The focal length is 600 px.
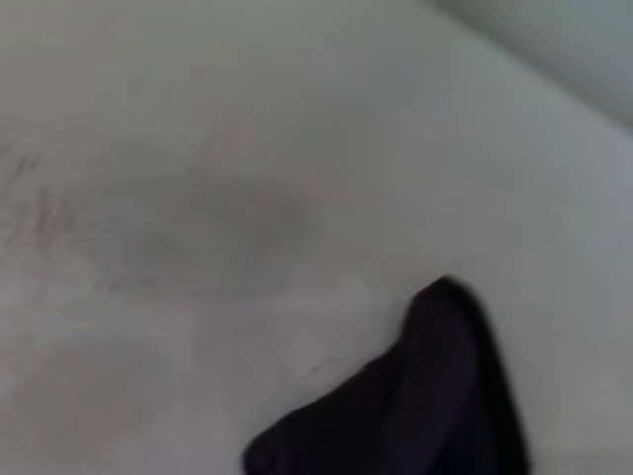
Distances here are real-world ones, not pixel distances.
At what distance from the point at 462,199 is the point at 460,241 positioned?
0.028 m

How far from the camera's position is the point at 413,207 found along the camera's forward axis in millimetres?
351

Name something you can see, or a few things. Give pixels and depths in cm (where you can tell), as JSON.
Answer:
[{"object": "table", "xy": [197, 120], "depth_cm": 32.9}, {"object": "rag", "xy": [435, 395]}]

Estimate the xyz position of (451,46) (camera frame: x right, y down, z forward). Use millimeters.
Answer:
(87, -131, 409)

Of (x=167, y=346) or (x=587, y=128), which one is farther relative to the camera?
(x=587, y=128)

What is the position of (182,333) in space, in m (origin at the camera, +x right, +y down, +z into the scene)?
(-0.067, 0.045, 0.287)

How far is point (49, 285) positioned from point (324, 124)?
0.565 feet

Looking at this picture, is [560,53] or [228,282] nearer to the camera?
[228,282]

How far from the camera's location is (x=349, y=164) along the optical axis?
1.146 feet

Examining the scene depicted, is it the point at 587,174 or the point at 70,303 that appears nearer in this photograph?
the point at 70,303

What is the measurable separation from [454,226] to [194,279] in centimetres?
16.0

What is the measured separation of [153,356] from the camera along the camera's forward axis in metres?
0.279

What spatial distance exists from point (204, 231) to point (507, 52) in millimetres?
252

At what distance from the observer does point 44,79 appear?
31.1cm

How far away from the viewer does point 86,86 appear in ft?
1.039

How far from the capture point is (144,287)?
291 mm

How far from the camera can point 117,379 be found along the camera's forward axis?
27.1cm

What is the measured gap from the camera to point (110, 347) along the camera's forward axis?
0.276m
